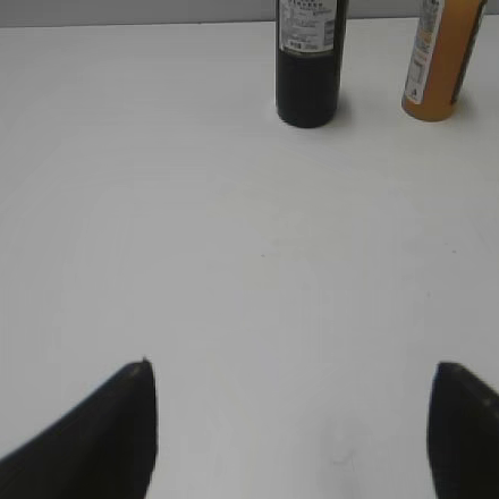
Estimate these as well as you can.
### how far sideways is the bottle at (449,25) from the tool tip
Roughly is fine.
13 cm to the right

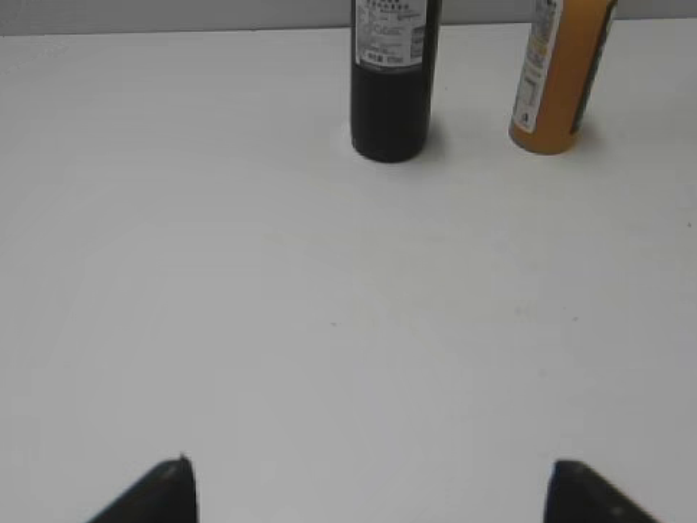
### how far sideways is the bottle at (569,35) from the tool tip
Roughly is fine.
13 cm to the right

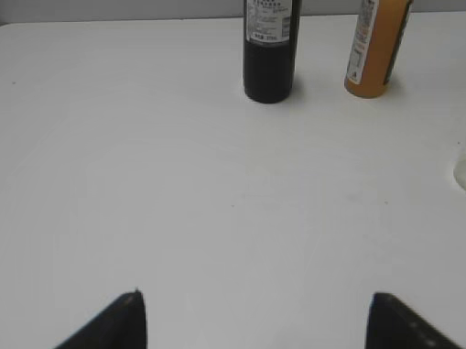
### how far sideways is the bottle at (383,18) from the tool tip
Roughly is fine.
13 cm to the right

